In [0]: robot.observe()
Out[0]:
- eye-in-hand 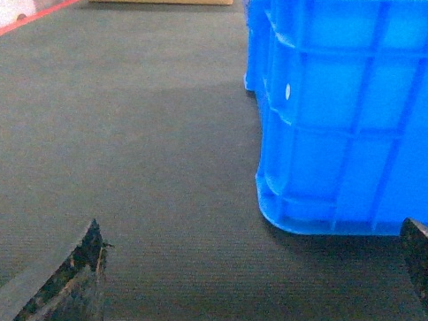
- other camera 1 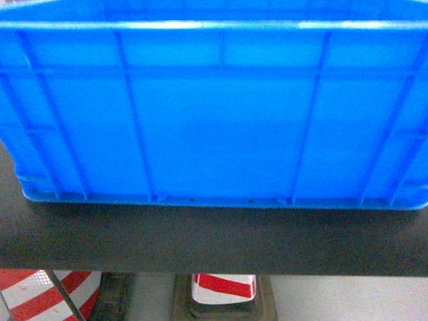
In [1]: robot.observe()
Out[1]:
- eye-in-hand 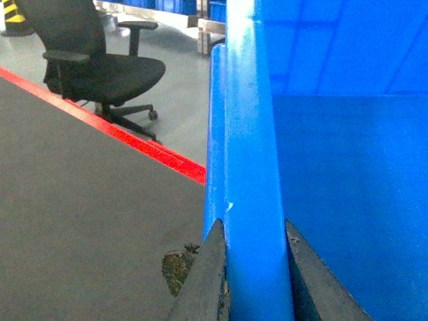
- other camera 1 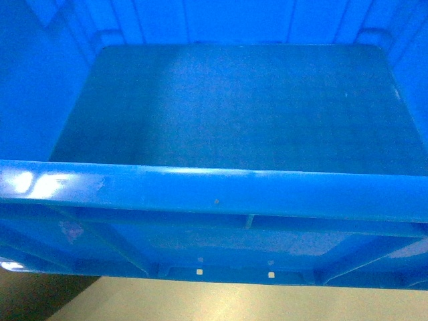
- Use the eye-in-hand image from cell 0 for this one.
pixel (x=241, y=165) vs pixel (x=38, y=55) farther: pixel (x=38, y=55)
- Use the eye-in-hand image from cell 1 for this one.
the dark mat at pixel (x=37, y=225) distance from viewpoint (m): 0.507
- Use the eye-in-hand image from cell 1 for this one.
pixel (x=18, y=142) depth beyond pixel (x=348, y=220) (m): 0.427
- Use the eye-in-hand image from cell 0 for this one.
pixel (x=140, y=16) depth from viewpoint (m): 0.966
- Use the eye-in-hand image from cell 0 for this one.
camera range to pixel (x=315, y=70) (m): 0.201
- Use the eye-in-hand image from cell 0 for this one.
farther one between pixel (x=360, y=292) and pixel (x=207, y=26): pixel (x=207, y=26)
